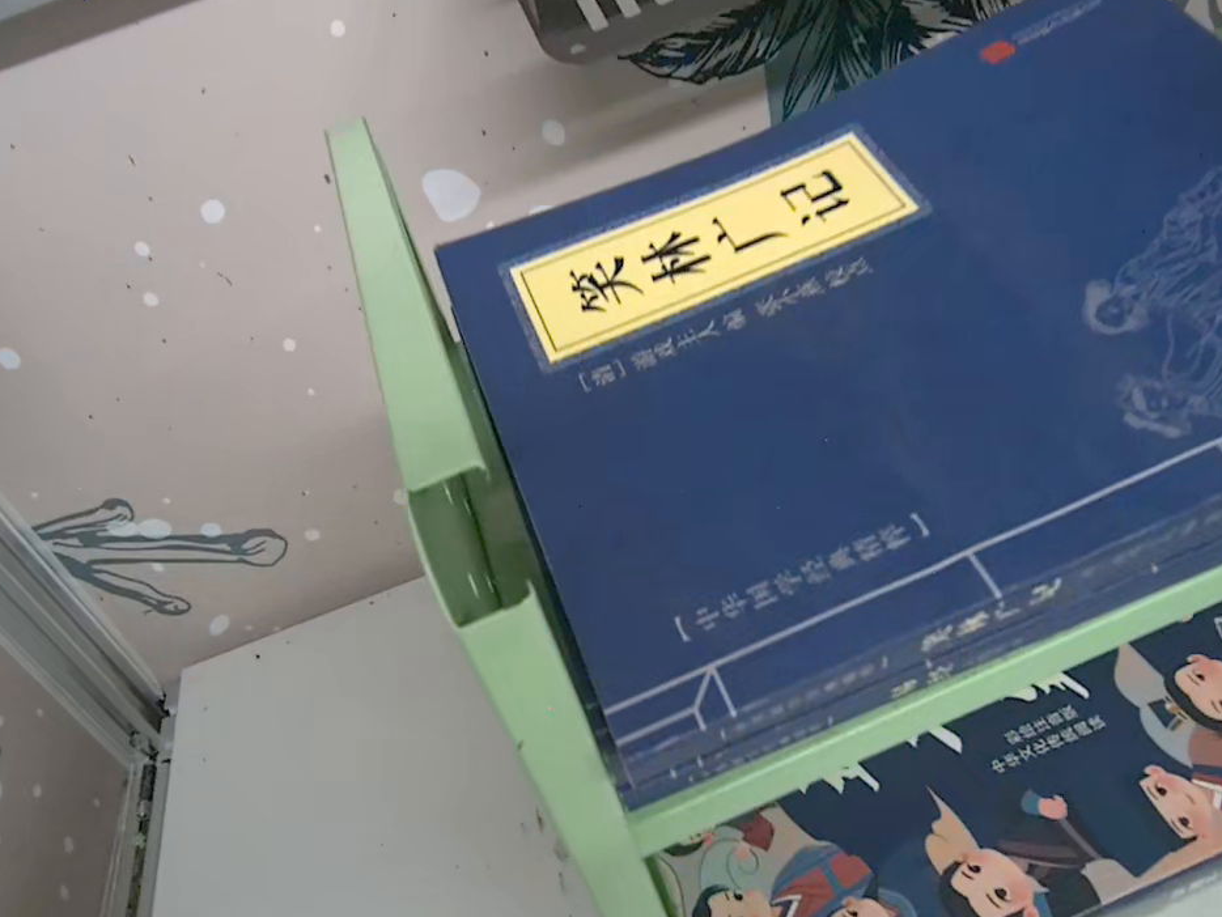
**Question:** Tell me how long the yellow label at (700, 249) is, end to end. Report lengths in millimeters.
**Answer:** Around 91 mm long.

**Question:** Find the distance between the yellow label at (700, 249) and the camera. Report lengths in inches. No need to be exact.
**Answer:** Estimated at 8 in.

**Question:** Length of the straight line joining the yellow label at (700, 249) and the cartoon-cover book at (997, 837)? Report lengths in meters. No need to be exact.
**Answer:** Close to 0.20 m.

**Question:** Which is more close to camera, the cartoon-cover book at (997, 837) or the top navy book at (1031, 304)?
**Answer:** It's the top navy book.

